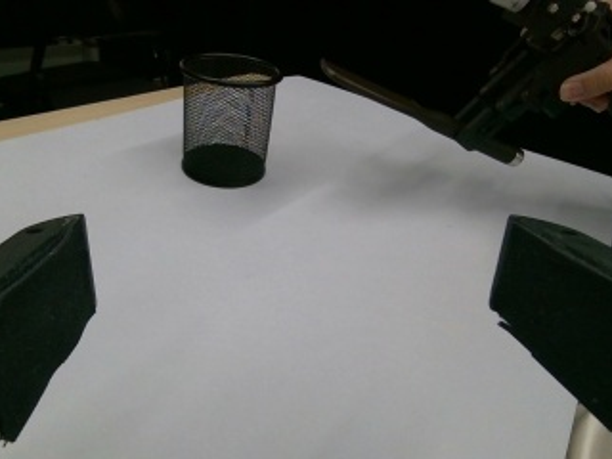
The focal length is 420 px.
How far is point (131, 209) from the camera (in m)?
0.34
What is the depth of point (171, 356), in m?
0.23
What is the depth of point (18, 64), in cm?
150.0
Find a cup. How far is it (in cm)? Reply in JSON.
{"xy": [234, 157], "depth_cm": 37.1}
